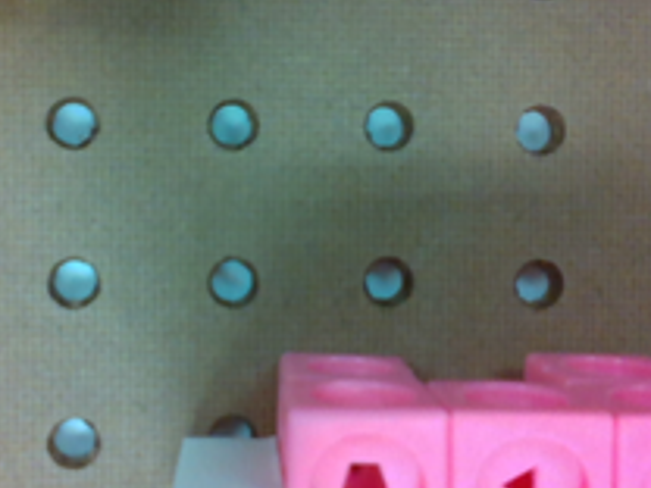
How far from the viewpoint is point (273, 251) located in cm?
15.5

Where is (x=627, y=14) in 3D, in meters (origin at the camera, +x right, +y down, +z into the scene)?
(0.050, -0.038, 0.162)

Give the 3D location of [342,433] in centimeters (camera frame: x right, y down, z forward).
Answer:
(0.2, 2.4, 12.3)

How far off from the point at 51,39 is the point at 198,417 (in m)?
0.065

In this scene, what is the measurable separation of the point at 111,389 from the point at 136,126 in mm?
42

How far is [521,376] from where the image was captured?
0.534 feet

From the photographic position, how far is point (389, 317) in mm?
159

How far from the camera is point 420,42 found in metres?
0.157

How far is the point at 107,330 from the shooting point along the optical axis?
15.2 cm

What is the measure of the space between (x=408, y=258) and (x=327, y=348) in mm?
20

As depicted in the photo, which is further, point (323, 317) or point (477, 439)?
point (323, 317)

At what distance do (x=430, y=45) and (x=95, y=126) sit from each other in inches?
2.20

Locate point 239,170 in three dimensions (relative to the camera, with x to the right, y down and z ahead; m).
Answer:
(-0.014, -0.012, 0.154)

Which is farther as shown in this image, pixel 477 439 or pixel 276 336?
pixel 276 336

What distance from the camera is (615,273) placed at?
6.48 inches

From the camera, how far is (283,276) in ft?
0.512

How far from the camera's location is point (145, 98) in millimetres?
151

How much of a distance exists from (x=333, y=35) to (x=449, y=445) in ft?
0.223

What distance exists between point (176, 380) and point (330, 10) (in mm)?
65

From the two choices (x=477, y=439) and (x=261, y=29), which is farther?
(x=261, y=29)

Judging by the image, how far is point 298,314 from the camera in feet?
0.514
